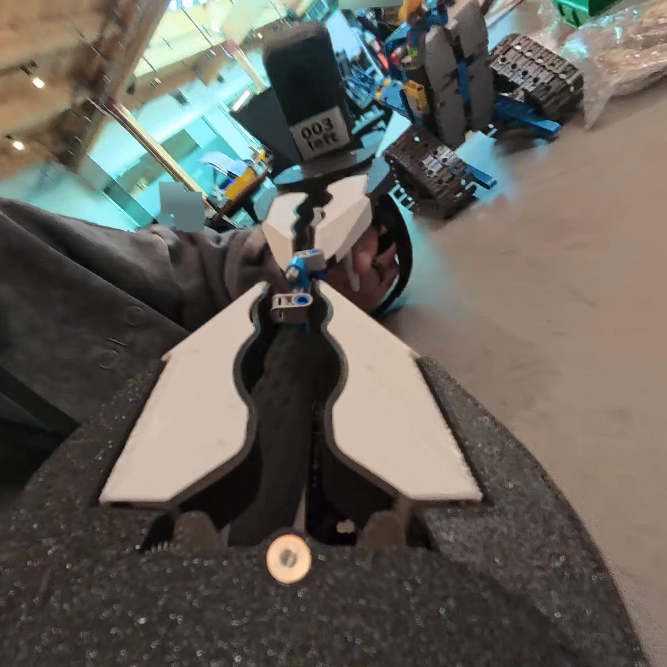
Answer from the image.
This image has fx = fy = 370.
Q1. Which of these is closer to the viewer: the surface at [344, 142] or the grey-and-blue pinned connector located at [293, 305]?
A1. The grey-and-blue pinned connector located at [293, 305].

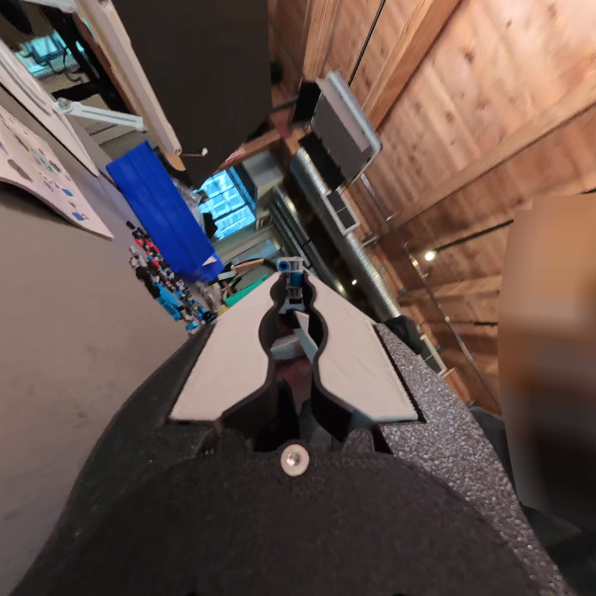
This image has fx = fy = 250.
Q2. Which of these is closer to the viewer: the surface at [81, 33] or the blue bin located at [161, 213]?
A2. The blue bin located at [161, 213].

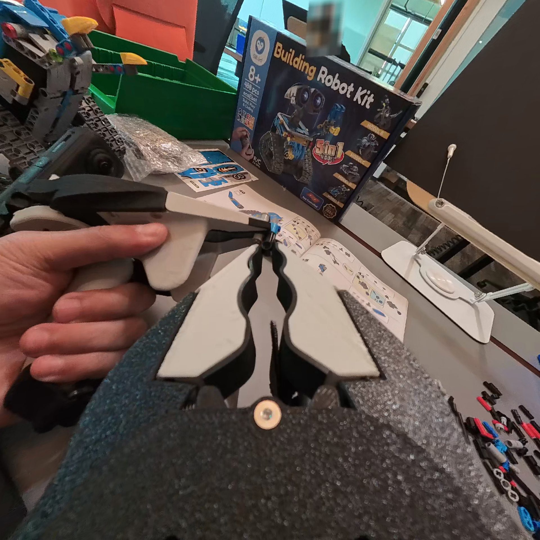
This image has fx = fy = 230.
Q3. Which of these is closer to the viewer: the grey table located at [438, 365] or the kit box located at [321, 125]?
A3. The grey table.

